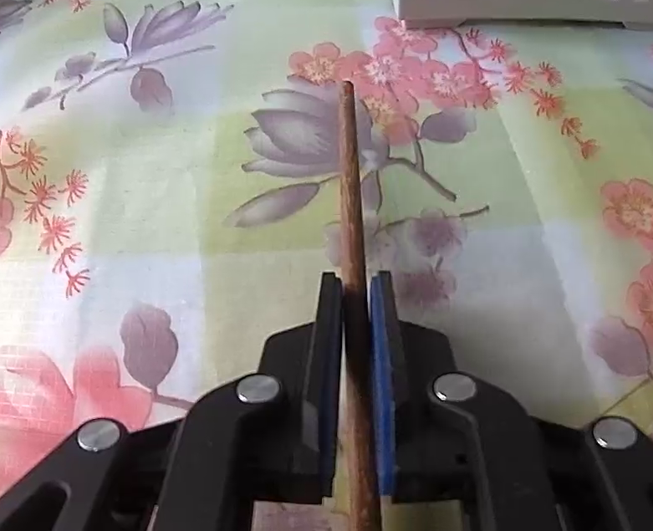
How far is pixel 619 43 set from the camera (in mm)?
188

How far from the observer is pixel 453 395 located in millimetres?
83

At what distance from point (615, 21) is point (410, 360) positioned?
0.193 metres

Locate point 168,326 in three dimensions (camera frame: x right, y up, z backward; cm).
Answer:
(-4.5, -1.9, -14.4)

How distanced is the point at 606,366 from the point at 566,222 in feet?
0.159

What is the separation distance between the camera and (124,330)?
0.144 meters

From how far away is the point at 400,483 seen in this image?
7.5 cm

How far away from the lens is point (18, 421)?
131 millimetres

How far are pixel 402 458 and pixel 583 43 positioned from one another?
196mm

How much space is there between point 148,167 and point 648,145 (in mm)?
183

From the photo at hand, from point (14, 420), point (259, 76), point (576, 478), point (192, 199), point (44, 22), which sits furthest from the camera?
point (44, 22)

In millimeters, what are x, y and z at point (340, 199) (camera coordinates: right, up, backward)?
(4, 19, -146)

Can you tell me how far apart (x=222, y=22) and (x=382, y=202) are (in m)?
0.116

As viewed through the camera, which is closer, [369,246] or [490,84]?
[369,246]

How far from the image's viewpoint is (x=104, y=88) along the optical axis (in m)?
0.188

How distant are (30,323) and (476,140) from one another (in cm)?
16.1

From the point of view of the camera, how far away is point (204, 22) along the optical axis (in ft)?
0.676

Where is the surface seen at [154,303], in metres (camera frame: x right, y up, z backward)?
(-0.051, -0.013, -0.148)

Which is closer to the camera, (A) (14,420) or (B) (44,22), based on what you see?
(A) (14,420)

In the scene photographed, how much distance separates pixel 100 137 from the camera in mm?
177

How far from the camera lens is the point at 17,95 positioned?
0.193 m

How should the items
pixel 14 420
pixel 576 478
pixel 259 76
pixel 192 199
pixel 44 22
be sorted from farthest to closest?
pixel 44 22 > pixel 259 76 > pixel 192 199 > pixel 14 420 > pixel 576 478

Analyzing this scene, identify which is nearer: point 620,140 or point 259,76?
point 620,140
